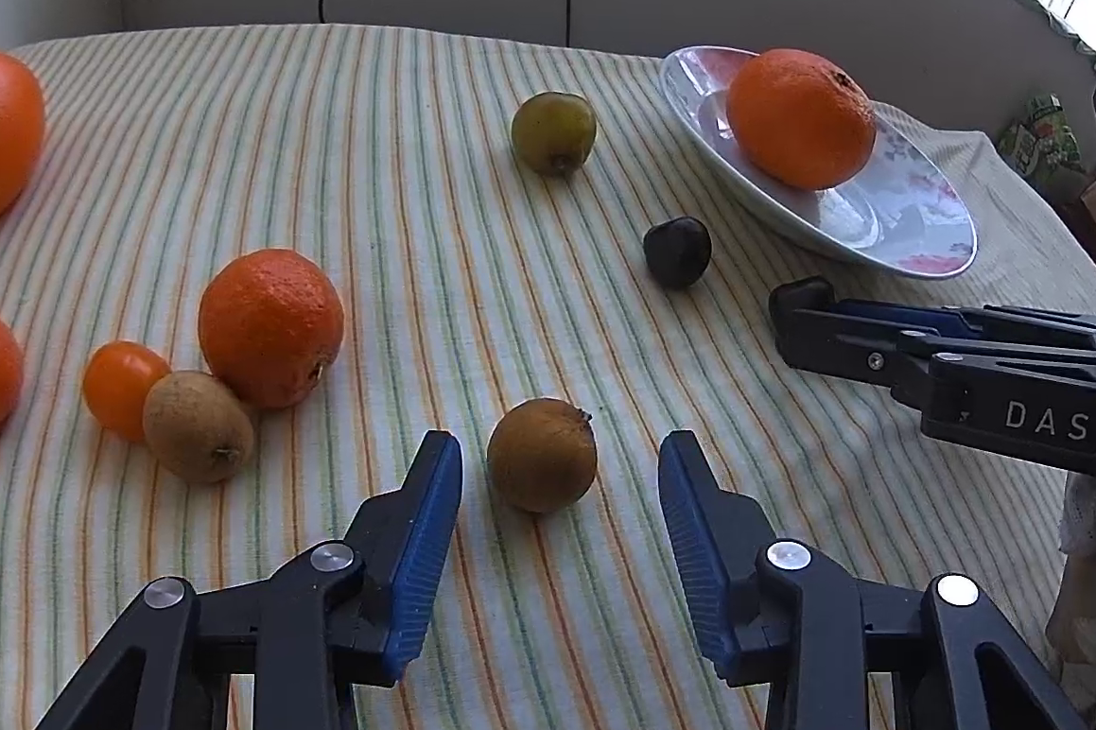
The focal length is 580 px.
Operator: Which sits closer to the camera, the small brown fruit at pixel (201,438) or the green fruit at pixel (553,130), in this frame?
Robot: small brown fruit
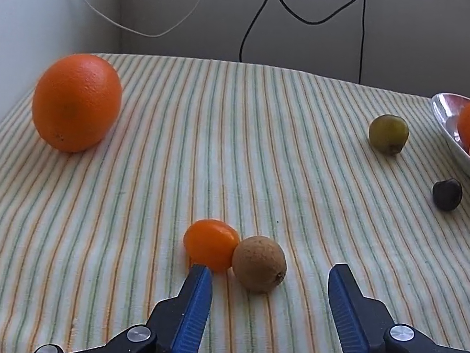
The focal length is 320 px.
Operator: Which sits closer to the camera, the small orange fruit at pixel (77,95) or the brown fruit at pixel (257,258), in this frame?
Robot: brown fruit
